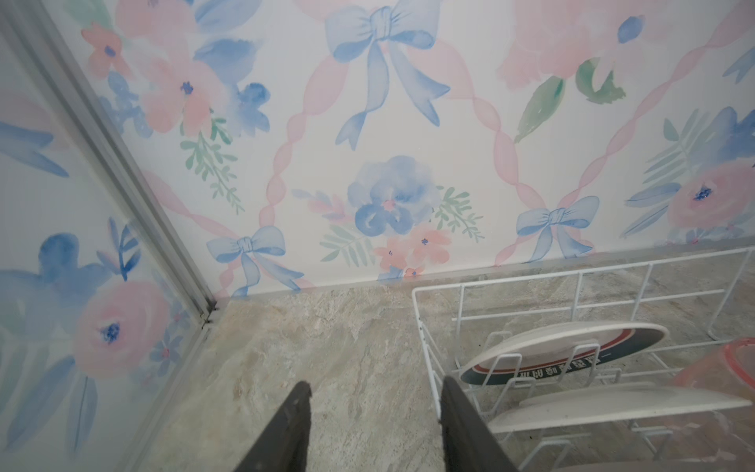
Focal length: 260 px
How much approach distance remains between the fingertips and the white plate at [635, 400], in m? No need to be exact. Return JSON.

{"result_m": 0.04}

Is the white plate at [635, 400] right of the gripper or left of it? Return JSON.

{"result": "right"}

